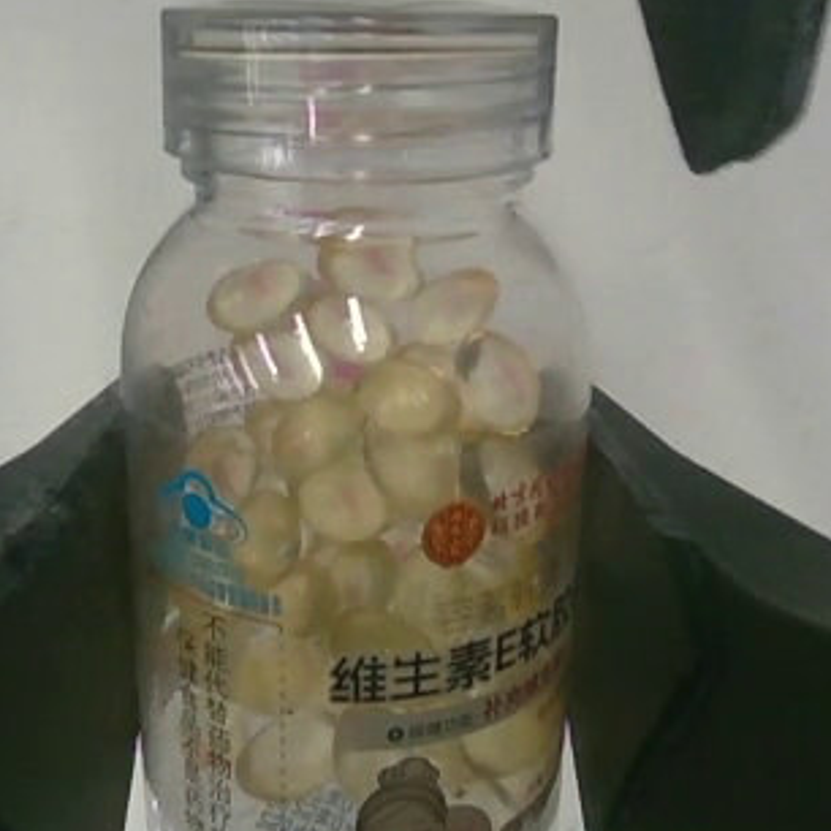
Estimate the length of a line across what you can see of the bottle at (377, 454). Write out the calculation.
Real span ≈ 4.5 cm
Endpoints: (131, 454), (582, 454)
Span in the image = 582 − 131 = 451 px
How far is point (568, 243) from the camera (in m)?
0.42
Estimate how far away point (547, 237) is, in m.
0.42
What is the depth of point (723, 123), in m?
0.12
